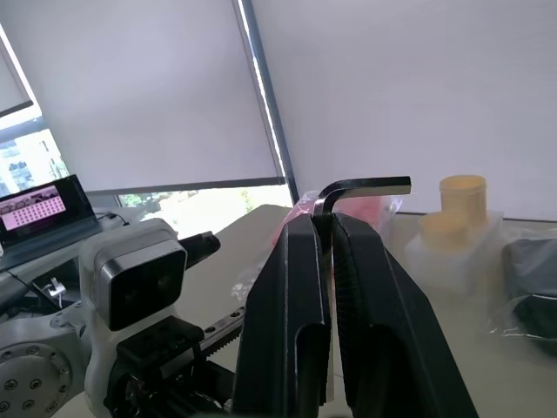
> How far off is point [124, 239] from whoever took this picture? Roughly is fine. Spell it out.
Seventeen centimetres
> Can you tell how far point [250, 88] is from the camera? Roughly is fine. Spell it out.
Ninety-nine centimetres
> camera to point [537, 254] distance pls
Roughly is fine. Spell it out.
Thirty-seven centimetres
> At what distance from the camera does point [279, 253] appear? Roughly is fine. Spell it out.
Eight centimetres
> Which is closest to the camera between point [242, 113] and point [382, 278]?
Point [382, 278]
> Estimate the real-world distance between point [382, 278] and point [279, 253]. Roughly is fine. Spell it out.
Two centimetres
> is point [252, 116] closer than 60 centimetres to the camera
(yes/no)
No
